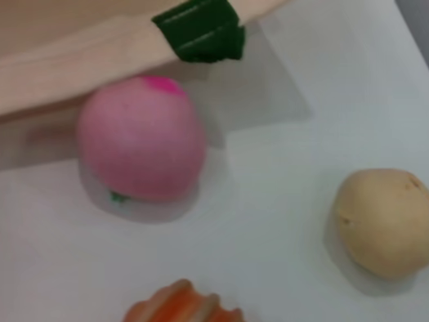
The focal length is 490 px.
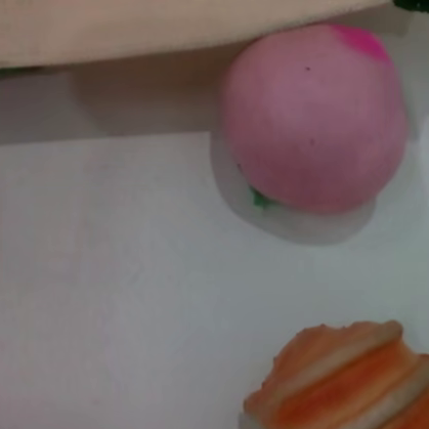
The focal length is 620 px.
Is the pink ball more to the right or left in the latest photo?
right
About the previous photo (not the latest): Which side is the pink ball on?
left
